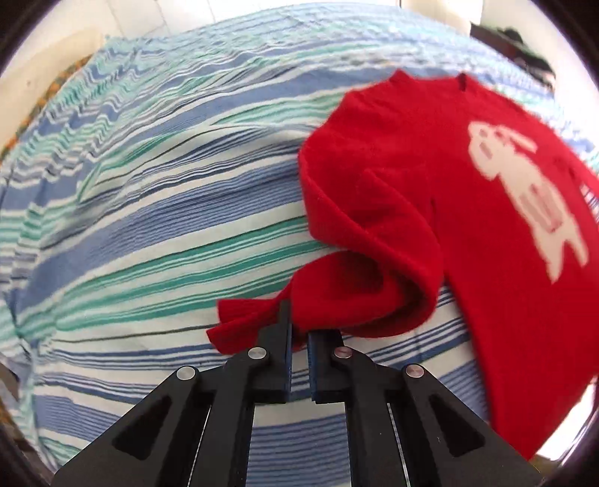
Compute the depth of the spot at pixel (232, 145) in camera coordinates.
=> 7.8 inches.
depth of the spot at pixel (391, 153)
=> 6.2 inches.
is the spot at pixel (270, 230) closer than 3.3 inches to the camera
=> Nope.
Which is nearest the camera out of the spot at pixel (371, 193) and the spot at pixel (267, 251)?
=> The spot at pixel (371, 193).
